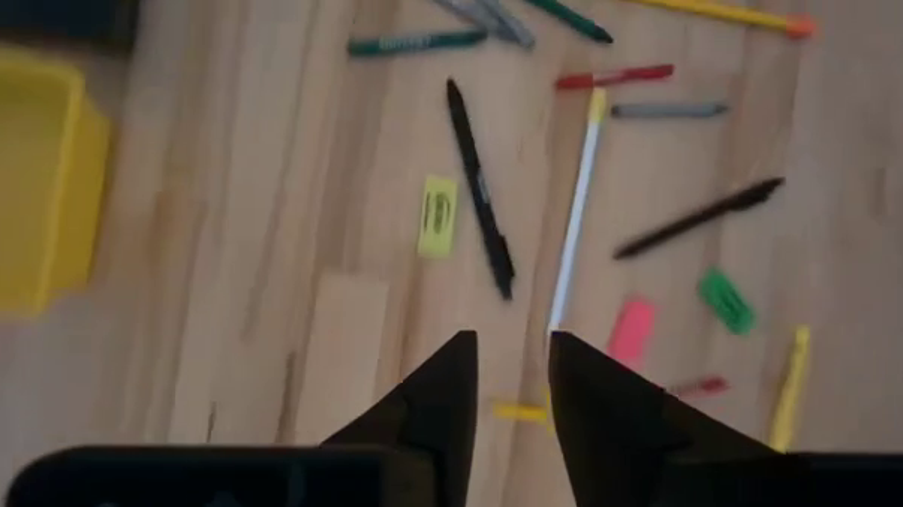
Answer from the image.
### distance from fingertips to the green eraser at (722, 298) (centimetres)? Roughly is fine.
around 29cm

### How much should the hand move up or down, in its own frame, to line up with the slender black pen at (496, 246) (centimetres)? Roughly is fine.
down: 3cm

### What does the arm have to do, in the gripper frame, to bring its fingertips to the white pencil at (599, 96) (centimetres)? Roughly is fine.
right: 7cm; up: 6cm; forward: 25cm

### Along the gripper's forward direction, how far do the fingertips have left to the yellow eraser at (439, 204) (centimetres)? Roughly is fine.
around 21cm

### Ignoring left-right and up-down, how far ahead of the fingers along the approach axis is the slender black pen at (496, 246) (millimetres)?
around 200mm

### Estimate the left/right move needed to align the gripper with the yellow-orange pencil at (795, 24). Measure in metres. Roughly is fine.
right: 0.22m

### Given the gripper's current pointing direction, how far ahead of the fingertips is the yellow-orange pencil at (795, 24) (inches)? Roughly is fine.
around 12in

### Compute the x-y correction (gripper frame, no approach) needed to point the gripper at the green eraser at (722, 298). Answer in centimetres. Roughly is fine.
right: 16cm; down: 8cm

